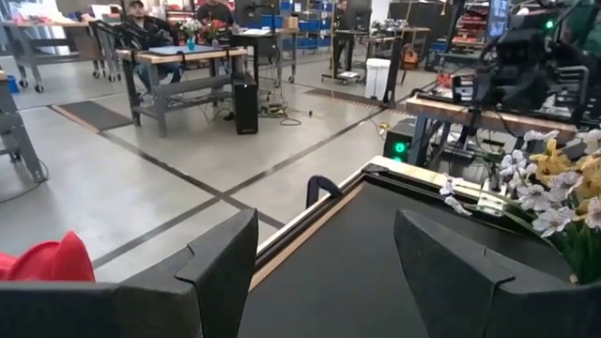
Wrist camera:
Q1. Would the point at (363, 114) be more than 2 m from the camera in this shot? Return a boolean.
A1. True

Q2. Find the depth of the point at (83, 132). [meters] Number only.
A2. 3.61

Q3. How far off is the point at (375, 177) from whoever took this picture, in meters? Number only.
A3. 0.84

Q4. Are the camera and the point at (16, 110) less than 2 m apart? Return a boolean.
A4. False

